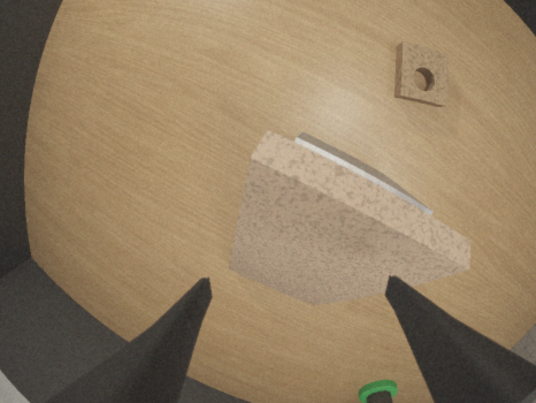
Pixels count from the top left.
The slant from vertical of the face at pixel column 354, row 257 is 49°.
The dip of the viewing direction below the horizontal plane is 70°.
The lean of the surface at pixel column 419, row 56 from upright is 90°.
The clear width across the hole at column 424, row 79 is 1 in.
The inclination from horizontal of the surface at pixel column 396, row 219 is 48°.
